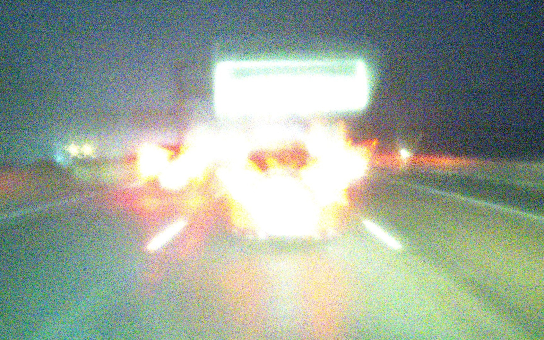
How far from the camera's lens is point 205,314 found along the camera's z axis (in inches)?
399

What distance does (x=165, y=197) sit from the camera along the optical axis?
1297 inches

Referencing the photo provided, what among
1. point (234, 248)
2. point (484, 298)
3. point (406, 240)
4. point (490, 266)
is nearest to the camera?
point (484, 298)

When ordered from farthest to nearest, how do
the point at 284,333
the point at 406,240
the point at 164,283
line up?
the point at 406,240 → the point at 164,283 → the point at 284,333

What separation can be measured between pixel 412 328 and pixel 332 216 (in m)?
5.65

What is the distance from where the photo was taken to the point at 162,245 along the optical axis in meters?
17.1

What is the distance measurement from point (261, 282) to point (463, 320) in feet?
10.2

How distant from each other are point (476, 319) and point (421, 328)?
794 millimetres

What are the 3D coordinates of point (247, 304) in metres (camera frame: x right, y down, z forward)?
(-0.24, 1.32, 10.90)

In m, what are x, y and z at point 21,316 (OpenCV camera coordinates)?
(-2.25, 1.31, 9.86)

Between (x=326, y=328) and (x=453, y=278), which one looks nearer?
(x=326, y=328)

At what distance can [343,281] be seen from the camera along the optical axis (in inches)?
494

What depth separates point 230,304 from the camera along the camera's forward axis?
1089 cm

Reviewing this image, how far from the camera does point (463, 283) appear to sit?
40.9ft

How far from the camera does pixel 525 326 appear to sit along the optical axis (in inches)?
383

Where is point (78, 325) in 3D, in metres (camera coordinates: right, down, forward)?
(-1.65, 1.32, 9.38)

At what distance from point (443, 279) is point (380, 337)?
13.3 ft

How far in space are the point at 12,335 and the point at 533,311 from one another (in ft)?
15.5

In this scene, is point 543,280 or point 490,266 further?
point 490,266

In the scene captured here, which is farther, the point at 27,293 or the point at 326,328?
the point at 27,293

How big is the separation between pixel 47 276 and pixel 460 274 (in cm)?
491

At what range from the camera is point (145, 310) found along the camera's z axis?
10.1m

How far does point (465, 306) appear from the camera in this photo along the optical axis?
10.6 metres
